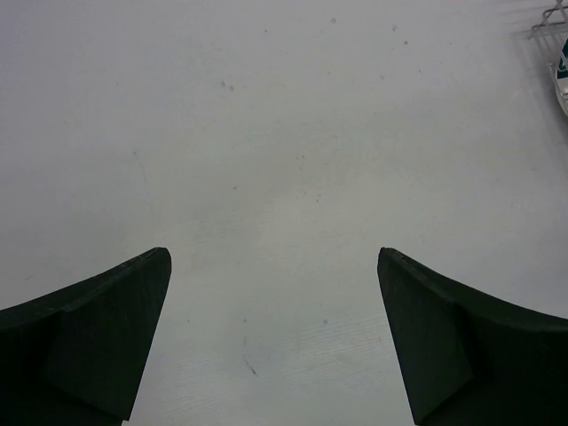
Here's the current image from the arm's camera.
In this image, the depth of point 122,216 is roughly 0.386 m.
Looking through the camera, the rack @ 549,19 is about 0.535 m away.
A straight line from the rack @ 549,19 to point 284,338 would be 0.623 m long.
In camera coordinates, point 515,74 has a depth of 0.504 m.
